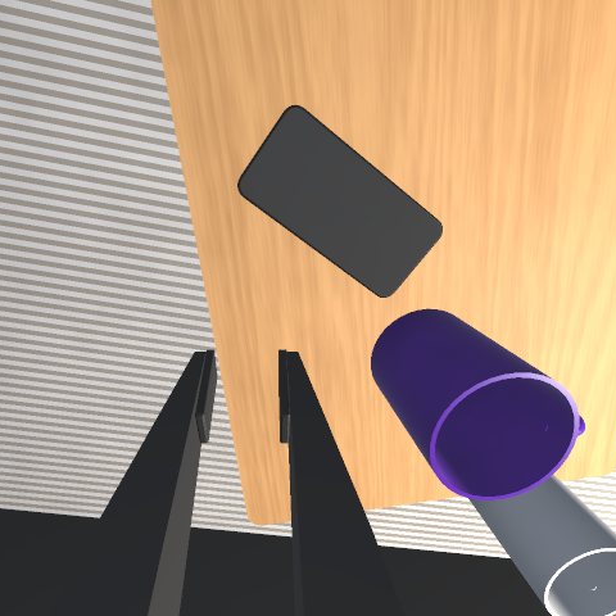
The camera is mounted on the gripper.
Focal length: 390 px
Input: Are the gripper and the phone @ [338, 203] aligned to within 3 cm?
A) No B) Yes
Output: A)
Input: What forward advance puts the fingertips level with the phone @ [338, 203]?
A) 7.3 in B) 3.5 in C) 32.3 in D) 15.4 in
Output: A)
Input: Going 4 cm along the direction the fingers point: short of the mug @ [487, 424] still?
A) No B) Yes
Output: B)
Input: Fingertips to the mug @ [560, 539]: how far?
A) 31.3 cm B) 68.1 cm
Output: A)
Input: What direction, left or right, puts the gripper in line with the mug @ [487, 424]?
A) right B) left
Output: A)
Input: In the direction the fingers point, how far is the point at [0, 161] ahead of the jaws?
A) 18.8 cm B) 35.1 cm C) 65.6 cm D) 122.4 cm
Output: A)
